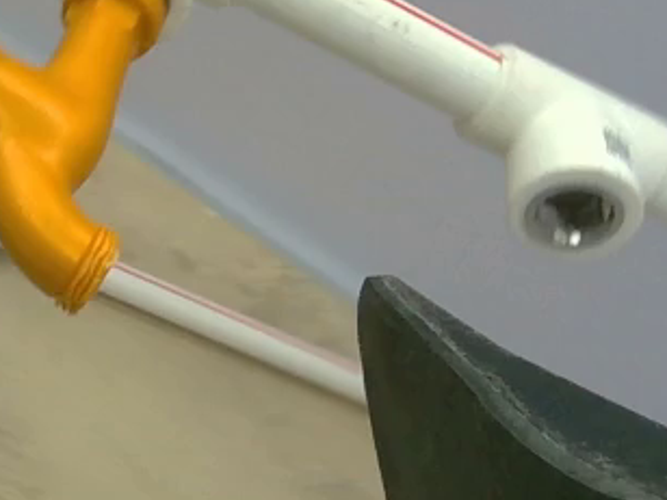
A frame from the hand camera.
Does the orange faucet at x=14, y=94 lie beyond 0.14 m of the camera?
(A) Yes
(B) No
(A) Yes
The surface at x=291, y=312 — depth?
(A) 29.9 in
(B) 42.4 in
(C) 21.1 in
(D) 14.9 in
(A) 29.9 in
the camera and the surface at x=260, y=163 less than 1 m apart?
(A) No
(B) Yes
(B) Yes
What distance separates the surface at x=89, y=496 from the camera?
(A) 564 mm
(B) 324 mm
(A) 564 mm
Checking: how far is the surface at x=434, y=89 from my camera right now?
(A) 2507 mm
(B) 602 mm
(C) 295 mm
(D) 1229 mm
(C) 295 mm
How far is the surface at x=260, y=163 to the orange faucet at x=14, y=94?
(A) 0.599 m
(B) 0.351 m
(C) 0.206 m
(A) 0.599 m
